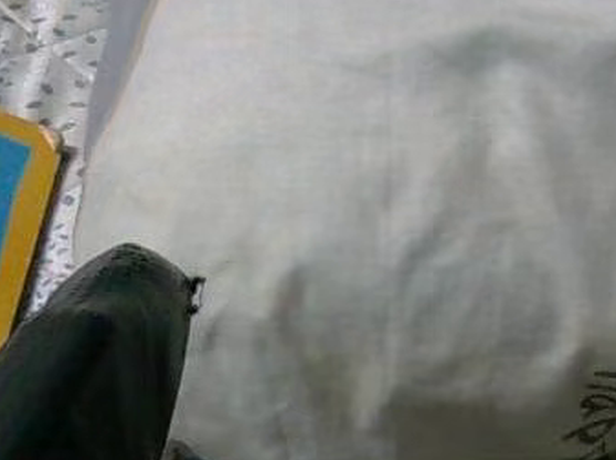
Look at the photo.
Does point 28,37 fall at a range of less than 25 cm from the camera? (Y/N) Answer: N
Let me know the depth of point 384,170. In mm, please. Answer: 220
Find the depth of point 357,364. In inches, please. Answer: 8.8
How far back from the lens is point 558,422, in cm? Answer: 23.8
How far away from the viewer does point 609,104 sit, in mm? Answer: 216
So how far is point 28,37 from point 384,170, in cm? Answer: 31.4
